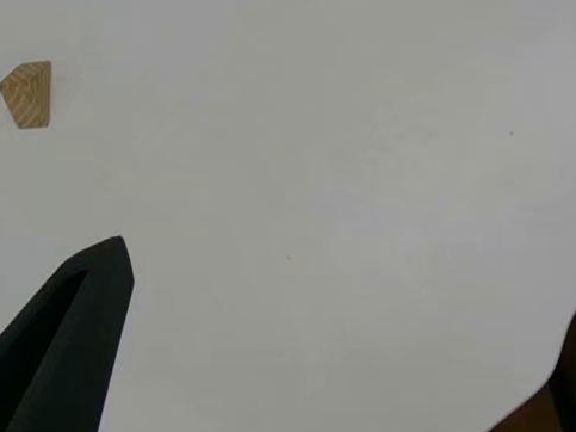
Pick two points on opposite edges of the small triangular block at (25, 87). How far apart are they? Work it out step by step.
Real size ~ 4.4 cm
Edge pixels: (25, 63), (25, 128)
Apparent size = 128 - 63 = 65 px
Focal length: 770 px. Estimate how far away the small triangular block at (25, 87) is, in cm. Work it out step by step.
Depth = focal length * real size / apparent size = 770 * 4.4 / 65 = 52.1 cm
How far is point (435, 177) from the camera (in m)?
0.486
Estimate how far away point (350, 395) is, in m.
0.488
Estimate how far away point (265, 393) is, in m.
0.499
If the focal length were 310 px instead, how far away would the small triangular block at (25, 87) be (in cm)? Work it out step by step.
Depth = focal length * real size / apparent size = 310 * 4.4 / 65 = 21.0 cm
